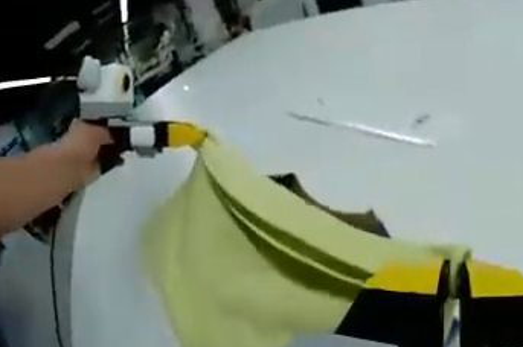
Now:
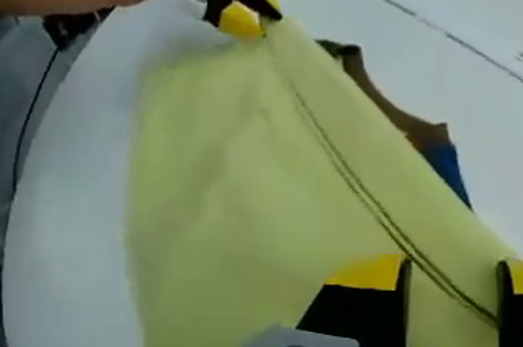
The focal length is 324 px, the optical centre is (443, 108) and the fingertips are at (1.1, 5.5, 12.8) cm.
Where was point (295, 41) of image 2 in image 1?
[245, 176]
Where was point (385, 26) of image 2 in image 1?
[310, 143]
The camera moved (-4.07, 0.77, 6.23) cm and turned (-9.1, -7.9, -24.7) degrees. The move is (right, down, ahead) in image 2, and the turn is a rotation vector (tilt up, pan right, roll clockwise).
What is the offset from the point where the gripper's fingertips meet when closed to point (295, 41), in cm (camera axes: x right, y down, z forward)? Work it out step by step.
Same point in image 1: (245, 176)
Lens distortion: too large to triangulate
Depth ≈ 25.3 cm
Right of the camera ≈ -12.7 cm
Down from the camera ≈ -5.8 cm
From the fingertips = (right, down, depth) - fingertips = (-12.7, -5.8, 25.3) - (1.1, 5.5, 12.8) = (-13.8, -11.3, 12.5) cm
Between the fingers? no
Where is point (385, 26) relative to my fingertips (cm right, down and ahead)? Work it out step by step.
Same point in image 1: (310, 143)
Lens distortion: too large to triangulate
Depth ≈ 31.5 cm
Right of the camera ≈ -5.9 cm
Down from the camera ≈ -8.3 cm
From the fingertips = (right, down, depth) - fingertips = (-5.9, -8.3, 31.5) - (1.1, 5.5, 12.8) = (-7.0, -13.8, 18.7) cm
Between the fingers? no
